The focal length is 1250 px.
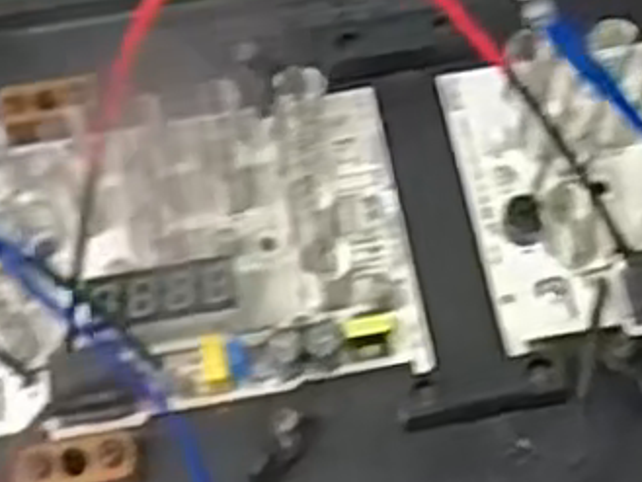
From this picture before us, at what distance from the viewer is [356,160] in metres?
0.366

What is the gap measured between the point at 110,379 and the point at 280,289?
53 mm

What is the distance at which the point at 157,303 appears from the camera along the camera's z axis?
0.334 meters

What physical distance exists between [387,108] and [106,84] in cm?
8.4

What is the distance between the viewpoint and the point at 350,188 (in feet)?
1.192

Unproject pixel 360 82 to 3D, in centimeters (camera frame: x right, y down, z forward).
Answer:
(1.2, -4.8, 37.5)

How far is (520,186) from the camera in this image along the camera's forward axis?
36.2 centimetres

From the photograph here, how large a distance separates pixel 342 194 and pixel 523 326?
64 millimetres

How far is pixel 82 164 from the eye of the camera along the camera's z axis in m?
0.355

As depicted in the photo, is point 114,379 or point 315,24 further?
point 315,24

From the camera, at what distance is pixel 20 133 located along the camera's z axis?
0.355 meters

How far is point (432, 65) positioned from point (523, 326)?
85 millimetres

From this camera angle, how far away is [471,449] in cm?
33.7

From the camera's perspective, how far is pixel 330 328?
0.334 m

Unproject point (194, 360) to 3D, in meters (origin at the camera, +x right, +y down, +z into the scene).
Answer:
(-0.035, 0.032, 0.342)

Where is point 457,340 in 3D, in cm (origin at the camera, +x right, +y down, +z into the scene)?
(3.8, 2.7, 34.6)

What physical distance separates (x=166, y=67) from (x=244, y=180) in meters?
0.042

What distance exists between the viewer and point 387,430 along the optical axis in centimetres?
33.8

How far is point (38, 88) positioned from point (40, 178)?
0.108 feet
